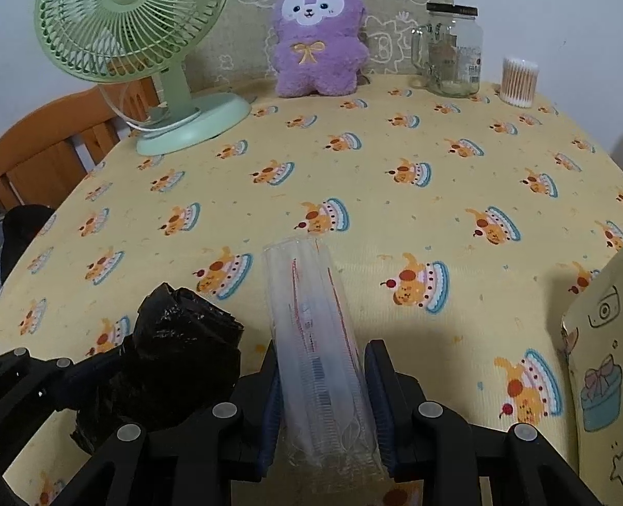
(1) I want to know how far the cotton swab tub near [518, 82] is from the camera. Round it. Write numbers in words.
Solution: Thirty-four centimetres
(2) I want to know how far the purple plush toy near [318, 33] is from the camera. Round it. Write numbers in words.
Solution: Thirty-five centimetres
(3) I want to know how far the green desk fan near [137, 38] is from the camera. Round it. Write numbers in words.
Solution: Twenty-three centimetres
